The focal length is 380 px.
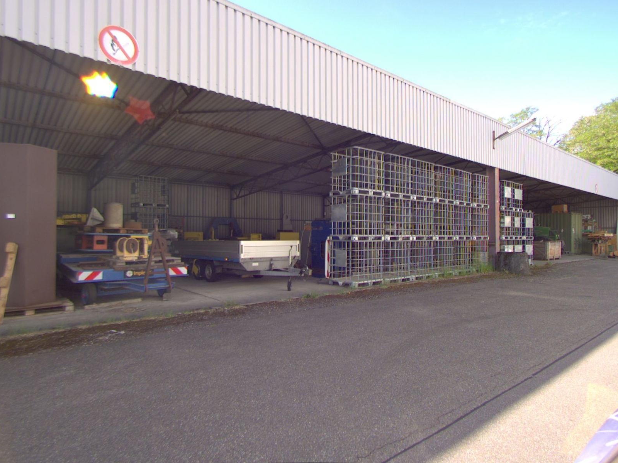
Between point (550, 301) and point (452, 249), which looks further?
point (452, 249)

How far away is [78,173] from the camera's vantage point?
59.6ft

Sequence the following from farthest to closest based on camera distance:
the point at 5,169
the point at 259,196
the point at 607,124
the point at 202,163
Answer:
the point at 607,124, the point at 259,196, the point at 202,163, the point at 5,169

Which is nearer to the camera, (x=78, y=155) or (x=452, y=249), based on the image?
(x=452, y=249)

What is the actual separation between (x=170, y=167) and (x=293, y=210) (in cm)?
952

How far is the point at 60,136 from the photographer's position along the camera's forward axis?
1384 centimetres

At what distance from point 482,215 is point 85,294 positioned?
13.1 metres

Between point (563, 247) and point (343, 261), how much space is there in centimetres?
2103

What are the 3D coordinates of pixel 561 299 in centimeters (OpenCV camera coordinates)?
(556, 143, 838)

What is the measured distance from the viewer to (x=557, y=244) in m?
20.7

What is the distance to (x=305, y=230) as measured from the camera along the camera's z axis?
14261 millimetres

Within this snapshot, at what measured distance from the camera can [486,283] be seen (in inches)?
426

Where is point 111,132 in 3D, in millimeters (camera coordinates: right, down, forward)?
(-7065, -3416, 13754)

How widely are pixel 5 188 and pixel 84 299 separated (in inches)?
86.0

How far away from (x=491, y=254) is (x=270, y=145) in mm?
9786

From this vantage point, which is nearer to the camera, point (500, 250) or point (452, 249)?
point (452, 249)

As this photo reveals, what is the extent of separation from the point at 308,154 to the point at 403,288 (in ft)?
32.1

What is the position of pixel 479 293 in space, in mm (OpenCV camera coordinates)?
(4081, 1432, 9140)

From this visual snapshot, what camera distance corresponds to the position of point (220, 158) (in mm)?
17885

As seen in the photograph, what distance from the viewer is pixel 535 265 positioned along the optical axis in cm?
1641

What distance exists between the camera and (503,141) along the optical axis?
14794 mm

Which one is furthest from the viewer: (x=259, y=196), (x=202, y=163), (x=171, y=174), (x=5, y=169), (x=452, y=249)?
(x=259, y=196)

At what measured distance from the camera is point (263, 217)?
24760mm
